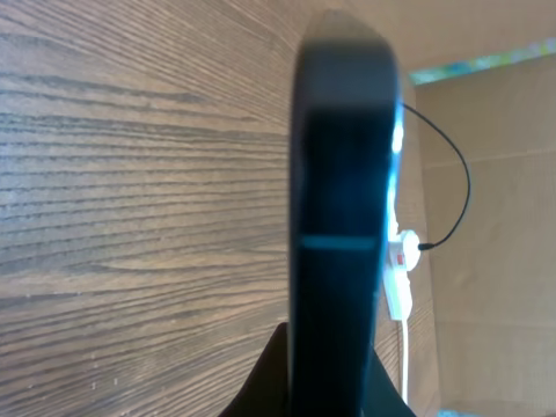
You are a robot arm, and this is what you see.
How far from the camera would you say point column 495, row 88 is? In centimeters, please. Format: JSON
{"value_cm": 84.2}
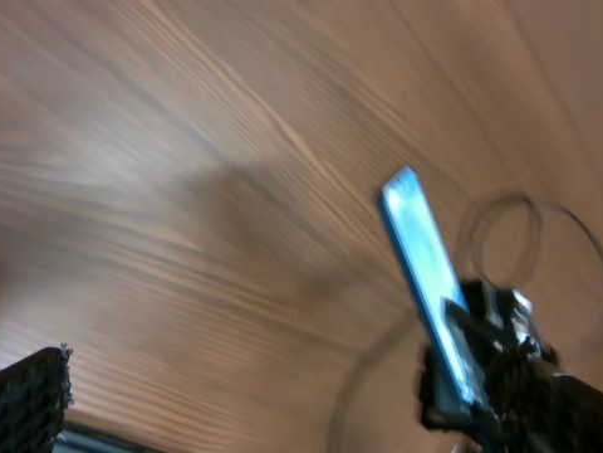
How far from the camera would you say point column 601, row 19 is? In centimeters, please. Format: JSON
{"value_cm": 58.9}
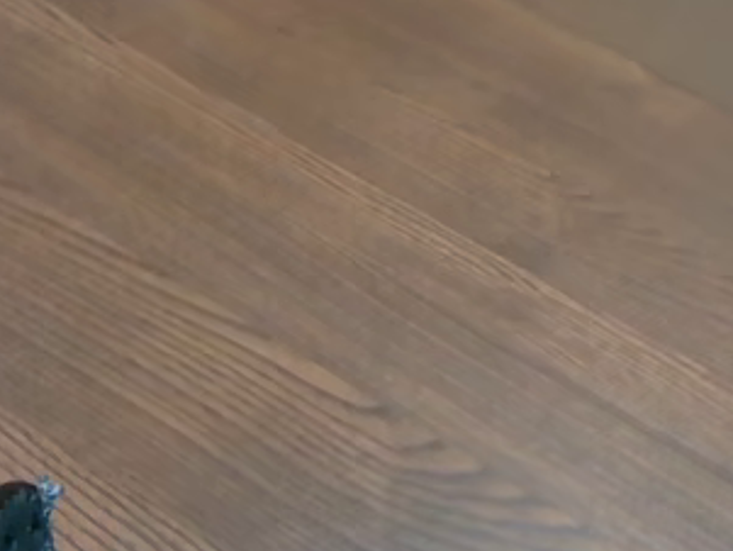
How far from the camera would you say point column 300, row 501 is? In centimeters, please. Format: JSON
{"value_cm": 41.8}
